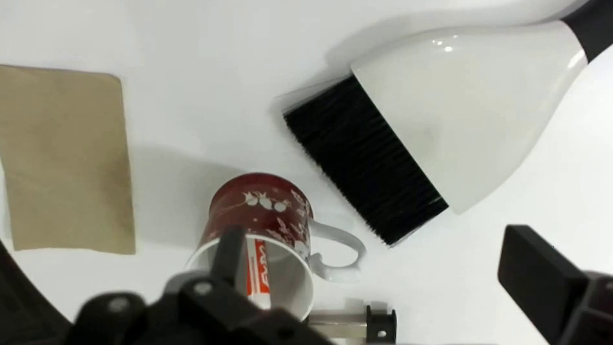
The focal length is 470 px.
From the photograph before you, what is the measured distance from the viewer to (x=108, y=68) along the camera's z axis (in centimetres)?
35.1

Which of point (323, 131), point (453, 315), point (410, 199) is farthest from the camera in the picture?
point (453, 315)

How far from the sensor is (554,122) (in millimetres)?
370

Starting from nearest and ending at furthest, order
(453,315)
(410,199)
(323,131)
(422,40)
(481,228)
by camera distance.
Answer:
(422,40) → (323,131) → (410,199) → (481,228) → (453,315)

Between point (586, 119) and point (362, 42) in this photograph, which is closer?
point (362, 42)

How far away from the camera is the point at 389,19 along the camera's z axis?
336mm

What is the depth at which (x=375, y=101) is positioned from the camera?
1.107 ft

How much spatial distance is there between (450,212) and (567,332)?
1.050ft

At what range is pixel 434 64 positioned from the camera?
0.33 meters

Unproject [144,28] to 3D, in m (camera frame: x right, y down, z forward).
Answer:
(-0.116, -0.104, 0.338)

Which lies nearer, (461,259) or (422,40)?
(422,40)

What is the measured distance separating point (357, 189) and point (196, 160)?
0.13 m

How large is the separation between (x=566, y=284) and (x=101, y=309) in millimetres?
117

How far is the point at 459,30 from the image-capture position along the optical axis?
0.33 m

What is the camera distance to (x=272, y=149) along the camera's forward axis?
14.97 inches

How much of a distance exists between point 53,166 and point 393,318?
327 mm

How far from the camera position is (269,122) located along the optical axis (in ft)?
1.21

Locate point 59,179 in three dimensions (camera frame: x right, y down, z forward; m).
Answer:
(-0.208, 0.006, 0.390)

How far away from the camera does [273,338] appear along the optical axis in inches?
3.47

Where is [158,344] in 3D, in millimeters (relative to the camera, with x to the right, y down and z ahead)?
(-35, 40, 108)

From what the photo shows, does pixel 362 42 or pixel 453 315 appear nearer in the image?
pixel 362 42

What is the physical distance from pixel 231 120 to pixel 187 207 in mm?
90

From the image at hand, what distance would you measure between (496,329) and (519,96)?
247 millimetres
